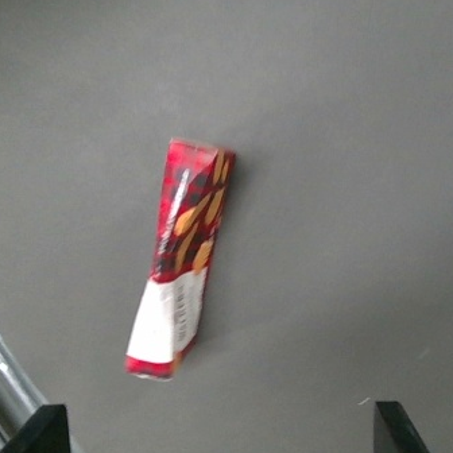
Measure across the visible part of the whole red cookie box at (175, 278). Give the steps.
Actual size ≈ 21.4 cm
Edges: (155, 378), (203, 145)
Apparent size = √((203 − 155)² + (378 − 145)²) = 238 px
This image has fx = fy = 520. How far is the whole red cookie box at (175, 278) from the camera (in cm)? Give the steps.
Depth = focal length × actual size ÷ apparent size = 520 × 21.4 ÷ 238 = 46.8 cm
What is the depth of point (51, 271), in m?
0.57
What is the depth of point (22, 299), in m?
0.57
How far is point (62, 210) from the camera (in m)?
0.56
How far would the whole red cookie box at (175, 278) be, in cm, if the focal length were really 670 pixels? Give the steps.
Depth = focal length × actual size ÷ apparent size = 670 × 21.4 ÷ 238 = 60.2 cm
